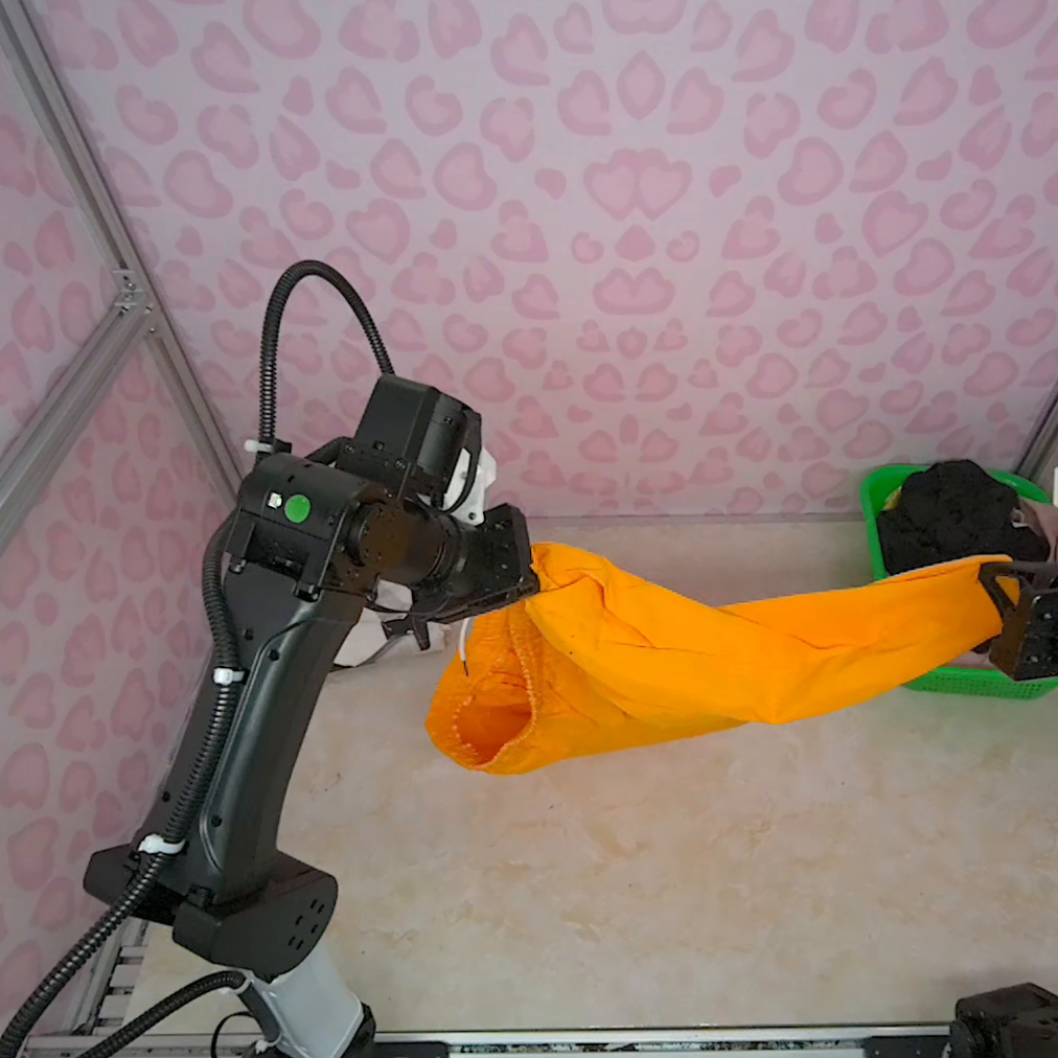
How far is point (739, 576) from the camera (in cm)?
120.2
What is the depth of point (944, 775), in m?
0.962
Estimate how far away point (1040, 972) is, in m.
0.814
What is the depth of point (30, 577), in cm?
79.9
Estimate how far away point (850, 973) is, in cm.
81.8
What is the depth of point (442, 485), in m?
0.505
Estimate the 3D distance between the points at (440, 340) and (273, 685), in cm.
72.1
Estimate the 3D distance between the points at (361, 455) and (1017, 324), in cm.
91.9
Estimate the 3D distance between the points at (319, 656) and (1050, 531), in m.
0.978
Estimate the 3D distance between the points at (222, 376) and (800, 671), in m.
0.860
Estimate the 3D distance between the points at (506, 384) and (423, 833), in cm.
60.0
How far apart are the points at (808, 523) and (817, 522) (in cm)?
2.1
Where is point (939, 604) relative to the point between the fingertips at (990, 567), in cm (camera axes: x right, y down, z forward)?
-1.6, 3.0, 5.1
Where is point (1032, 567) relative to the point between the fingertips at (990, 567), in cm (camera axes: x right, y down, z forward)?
-0.4, 0.2, -6.3
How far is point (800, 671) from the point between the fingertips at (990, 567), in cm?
17.5
